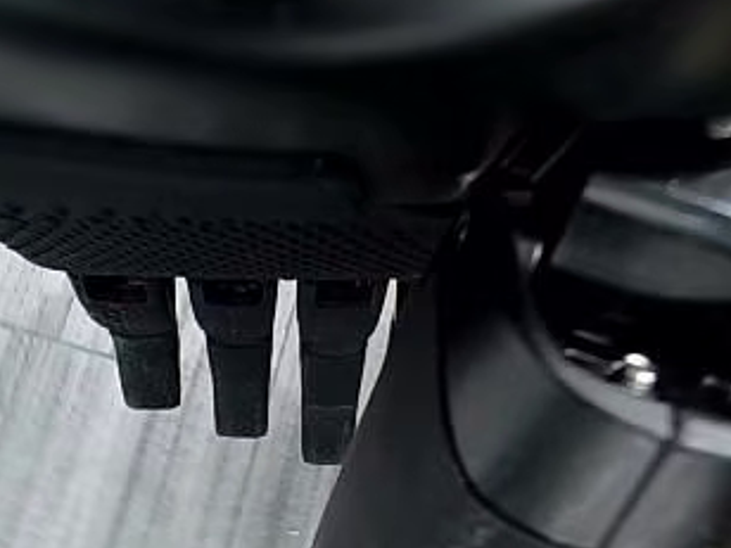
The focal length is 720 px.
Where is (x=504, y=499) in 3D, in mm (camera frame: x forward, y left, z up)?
(56, -11, -18)

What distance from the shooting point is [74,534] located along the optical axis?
554mm

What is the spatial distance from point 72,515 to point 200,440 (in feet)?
0.41

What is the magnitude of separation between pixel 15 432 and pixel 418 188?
0.61 m

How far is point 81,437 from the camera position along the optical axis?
1.932ft

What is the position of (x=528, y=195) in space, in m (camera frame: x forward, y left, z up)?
(0.063, -0.013, 0.006)

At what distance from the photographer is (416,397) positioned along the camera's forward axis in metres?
0.06

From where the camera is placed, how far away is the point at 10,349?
1.990 feet

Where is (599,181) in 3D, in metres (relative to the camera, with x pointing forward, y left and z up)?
(0.057, -0.017, 0.006)

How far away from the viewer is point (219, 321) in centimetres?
14.1

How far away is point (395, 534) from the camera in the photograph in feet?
0.21

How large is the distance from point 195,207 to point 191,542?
22.48 inches

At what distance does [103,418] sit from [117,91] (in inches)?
23.64

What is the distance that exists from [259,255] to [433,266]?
2.5 cm

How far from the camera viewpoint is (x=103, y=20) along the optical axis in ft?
0.16

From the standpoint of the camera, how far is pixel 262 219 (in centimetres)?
7.0

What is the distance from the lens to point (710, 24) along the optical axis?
0.161 ft
